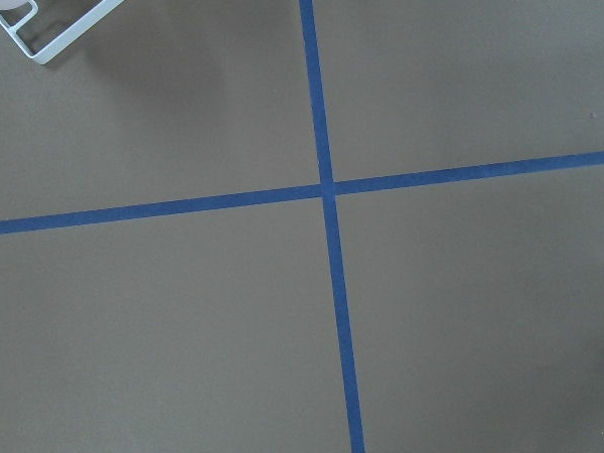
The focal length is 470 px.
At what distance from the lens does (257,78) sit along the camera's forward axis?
356mm

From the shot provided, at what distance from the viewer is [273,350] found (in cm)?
35.5

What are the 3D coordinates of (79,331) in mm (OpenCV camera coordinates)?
(-169, 80, 357)

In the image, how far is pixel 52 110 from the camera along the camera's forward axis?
35.7cm

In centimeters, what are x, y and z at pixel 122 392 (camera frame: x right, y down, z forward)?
(-13.6, 12.6, 35.6)

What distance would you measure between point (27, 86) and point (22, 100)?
0.037ft

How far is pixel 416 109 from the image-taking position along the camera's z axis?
0.354 metres

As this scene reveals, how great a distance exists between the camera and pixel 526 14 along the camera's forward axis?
35.3 cm

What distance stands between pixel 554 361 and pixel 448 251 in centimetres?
11.6

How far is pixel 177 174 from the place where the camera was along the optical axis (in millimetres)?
356

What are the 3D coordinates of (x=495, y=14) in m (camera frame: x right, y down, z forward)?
(0.147, -0.161, 0.353)

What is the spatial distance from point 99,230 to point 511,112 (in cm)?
32.5

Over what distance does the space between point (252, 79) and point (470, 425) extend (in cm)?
31.1

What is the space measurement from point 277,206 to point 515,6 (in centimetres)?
23.7

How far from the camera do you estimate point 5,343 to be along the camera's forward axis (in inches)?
14.08

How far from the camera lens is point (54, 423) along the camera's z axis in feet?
1.172

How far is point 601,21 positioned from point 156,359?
425mm

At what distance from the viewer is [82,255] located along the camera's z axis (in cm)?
35.7
